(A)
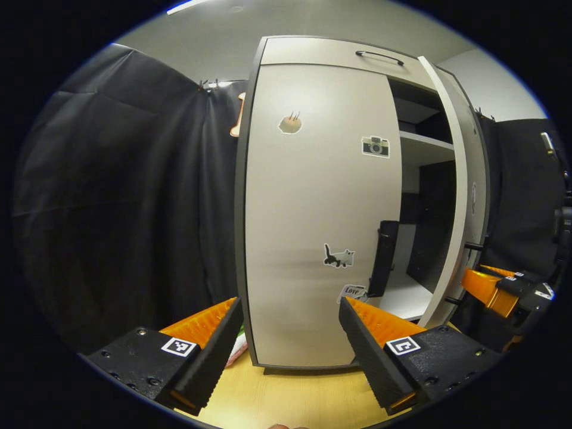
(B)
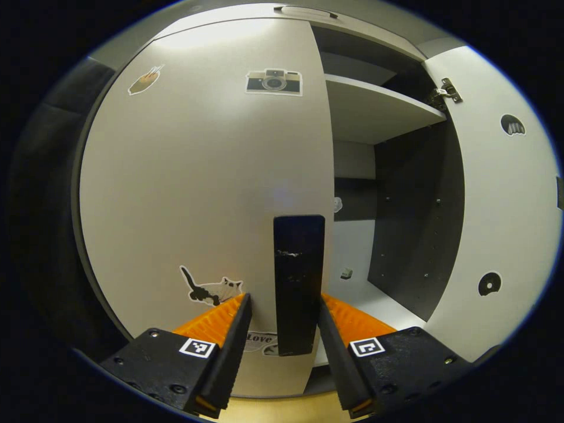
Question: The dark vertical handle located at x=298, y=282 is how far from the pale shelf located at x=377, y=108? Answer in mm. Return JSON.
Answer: {"estimate_mm": 278}

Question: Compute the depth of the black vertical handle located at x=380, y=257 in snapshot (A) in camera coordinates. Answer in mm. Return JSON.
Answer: {"estimate_mm": 247}

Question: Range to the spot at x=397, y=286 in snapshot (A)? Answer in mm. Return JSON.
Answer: {"estimate_mm": 472}

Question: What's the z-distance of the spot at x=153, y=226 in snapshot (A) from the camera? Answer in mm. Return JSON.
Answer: {"estimate_mm": 540}

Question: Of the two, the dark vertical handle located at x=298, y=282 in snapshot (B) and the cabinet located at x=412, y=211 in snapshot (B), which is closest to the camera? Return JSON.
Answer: {"estimate": "dark vertical handle"}

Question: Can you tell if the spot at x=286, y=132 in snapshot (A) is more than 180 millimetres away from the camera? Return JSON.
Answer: {"estimate": true}

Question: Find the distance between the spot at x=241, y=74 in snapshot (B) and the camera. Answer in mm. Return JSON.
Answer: {"estimate_mm": 119}

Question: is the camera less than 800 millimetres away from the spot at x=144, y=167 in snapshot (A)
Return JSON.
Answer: {"estimate": true}

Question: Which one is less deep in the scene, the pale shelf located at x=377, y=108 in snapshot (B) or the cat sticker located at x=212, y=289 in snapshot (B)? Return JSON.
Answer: {"estimate": "cat sticker"}

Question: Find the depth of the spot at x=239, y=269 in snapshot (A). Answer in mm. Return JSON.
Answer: {"estimate_mm": 293}

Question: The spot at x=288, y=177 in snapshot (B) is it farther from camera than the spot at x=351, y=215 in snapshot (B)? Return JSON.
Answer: {"estimate": false}

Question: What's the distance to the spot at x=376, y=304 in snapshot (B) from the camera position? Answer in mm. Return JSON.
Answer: {"estimate_mm": 339}

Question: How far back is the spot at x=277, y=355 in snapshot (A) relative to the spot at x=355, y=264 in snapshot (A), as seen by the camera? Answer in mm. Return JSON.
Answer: {"estimate_mm": 47}

